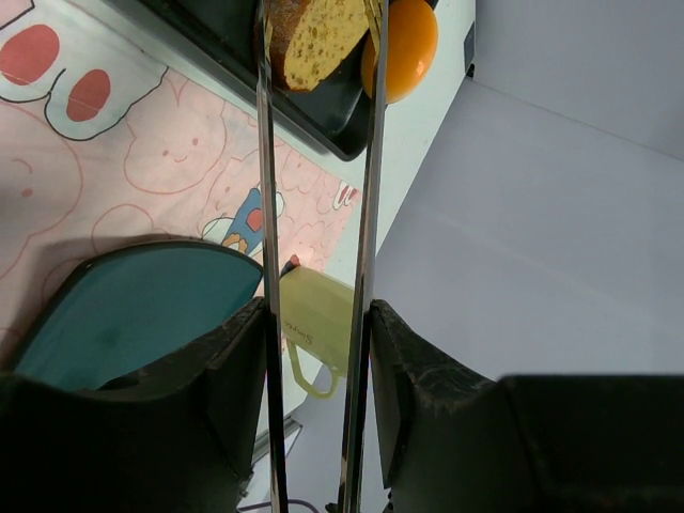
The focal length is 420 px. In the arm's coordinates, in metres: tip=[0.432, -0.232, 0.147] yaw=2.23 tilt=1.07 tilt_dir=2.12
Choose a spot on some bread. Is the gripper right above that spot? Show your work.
Bread: at (314, 34)
Spot straight below the gripper: (81, 186)
Gap right in the picture ≈ 0.153 m
Gap up in the picture ≈ 0.002 m
Picture right, in the arm's axes = (cos(yaw), sin(yaw)) = (cos(2.23), sin(2.23)) = (-0.612, 0.790)
Picture up, in the arm's axes = (-sin(yaw), cos(yaw)) = (-0.790, -0.612)
Move = gap right × picture right + gap up × picture up = 0.153 × (-0.612, 0.790) + 0.002 × (-0.790, -0.612) = (-0.095, 0.120) m
Goal = tip + move = (0.432, -0.232) + (-0.095, 0.120) = (0.337, -0.112) m
Length of the move = √((-0.095)² + 0.120²) = 0.153 m
Lined up (within 0.02 m)? 0.153 ≥ 0.02, so no
